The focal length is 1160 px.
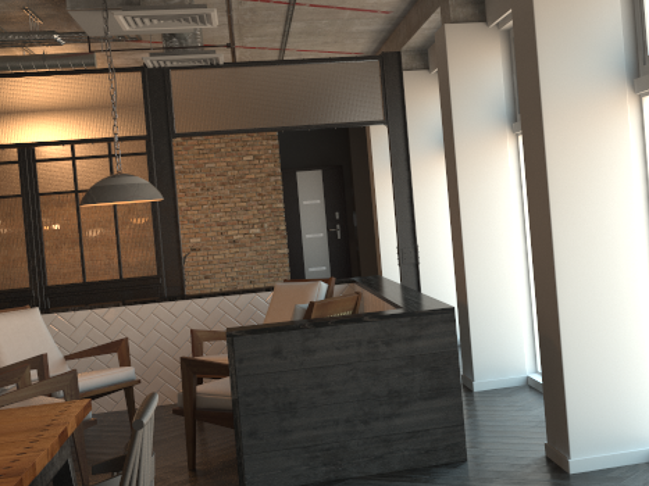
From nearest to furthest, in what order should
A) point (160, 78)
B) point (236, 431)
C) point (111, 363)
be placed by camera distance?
point (236, 431) → point (111, 363) → point (160, 78)

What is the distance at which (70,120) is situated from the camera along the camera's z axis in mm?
10184

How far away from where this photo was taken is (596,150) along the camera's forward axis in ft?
18.3

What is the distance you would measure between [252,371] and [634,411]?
1.94 meters

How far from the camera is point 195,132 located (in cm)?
1021

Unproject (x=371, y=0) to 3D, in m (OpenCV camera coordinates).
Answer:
(0.40, -2.00, 9.66)

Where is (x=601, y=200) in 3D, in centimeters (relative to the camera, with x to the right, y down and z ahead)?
(136, -21, 558)

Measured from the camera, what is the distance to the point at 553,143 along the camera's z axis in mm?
5560

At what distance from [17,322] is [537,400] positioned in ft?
11.9

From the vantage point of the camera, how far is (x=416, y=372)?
615 cm

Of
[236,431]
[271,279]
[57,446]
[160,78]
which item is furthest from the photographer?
[271,279]

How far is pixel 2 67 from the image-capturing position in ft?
35.5

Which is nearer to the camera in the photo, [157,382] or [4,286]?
[157,382]

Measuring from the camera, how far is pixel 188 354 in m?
9.52

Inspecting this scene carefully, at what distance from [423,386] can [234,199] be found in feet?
29.9

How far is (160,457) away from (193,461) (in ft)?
1.75

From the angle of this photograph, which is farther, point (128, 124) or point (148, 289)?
point (148, 289)

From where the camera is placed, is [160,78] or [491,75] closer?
[491,75]

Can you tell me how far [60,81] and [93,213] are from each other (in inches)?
59.4

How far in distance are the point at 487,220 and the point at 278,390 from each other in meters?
2.81

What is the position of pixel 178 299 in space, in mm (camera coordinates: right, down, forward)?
(-1076, 433, 9499)

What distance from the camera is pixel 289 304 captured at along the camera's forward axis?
8.77 m

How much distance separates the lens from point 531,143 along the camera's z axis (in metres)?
5.81
